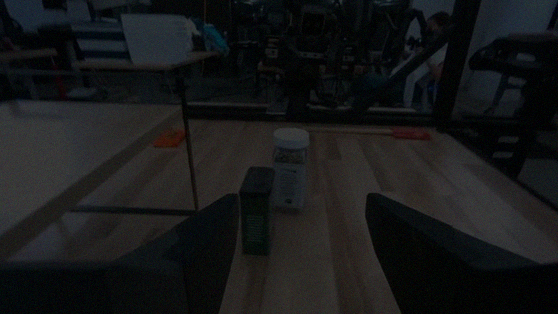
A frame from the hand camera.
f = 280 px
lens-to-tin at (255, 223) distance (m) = 0.295
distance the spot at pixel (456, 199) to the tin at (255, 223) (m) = 0.341
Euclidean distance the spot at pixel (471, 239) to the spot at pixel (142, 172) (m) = 0.529
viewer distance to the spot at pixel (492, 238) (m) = 0.364
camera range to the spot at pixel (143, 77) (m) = 2.508
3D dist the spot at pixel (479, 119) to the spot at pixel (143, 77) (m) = 2.561
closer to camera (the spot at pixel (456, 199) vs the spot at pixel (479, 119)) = spot at pixel (456, 199)
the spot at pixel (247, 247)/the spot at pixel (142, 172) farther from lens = spot at pixel (142, 172)
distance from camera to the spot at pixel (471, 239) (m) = 0.069
